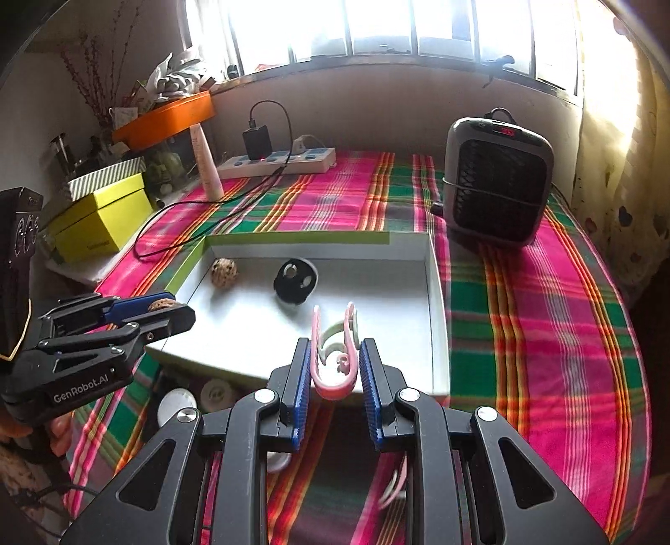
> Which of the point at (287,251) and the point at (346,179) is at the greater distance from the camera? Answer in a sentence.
Between the point at (287,251) and the point at (346,179), the more distant from the lens is the point at (346,179).
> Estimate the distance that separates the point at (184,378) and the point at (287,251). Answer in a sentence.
distance from the point at (184,378) to the point at (287,251) is roughly 0.160 m
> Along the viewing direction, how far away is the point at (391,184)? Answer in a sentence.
As far as I can tell, the point at (391,184) is 0.374 m from the camera.
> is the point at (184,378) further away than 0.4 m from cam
No
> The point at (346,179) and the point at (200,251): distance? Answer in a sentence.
The 3D distance between the point at (346,179) and the point at (200,251) comes to 0.257 m.
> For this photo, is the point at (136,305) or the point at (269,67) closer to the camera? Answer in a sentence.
Between the point at (269,67) and the point at (136,305), the nearer to the camera turns out to be the point at (136,305).
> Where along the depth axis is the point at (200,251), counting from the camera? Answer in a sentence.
The range from the camera to the point at (200,251) is 0.259 m.
